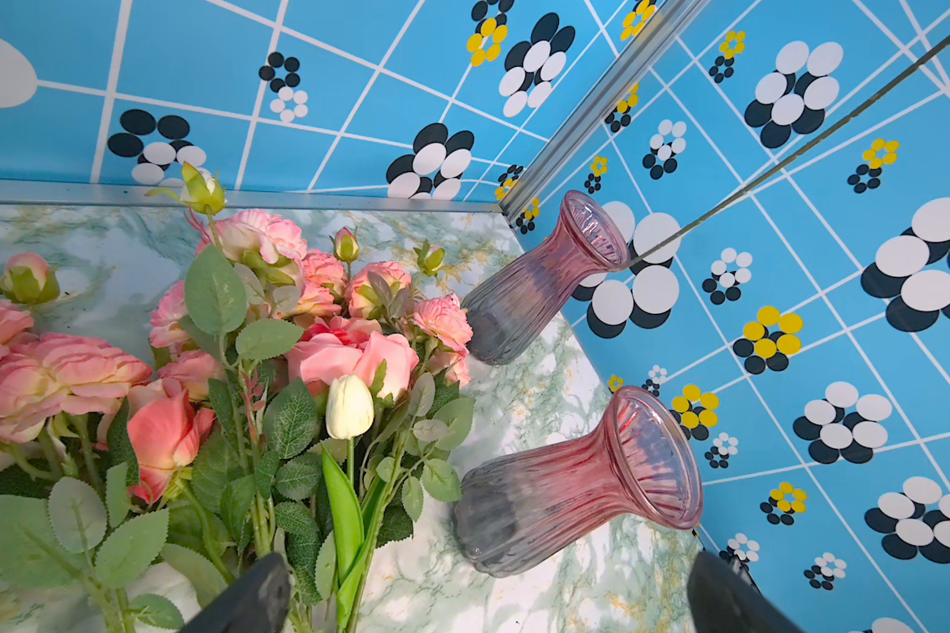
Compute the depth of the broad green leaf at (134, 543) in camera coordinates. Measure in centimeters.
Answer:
24.2 cm
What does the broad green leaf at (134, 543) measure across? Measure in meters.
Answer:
0.027 m
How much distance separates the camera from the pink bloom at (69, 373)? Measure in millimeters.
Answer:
238 mm
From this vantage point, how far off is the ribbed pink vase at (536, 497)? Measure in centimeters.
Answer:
33.4 cm
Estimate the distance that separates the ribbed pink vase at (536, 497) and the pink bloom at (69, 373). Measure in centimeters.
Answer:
31.9 cm
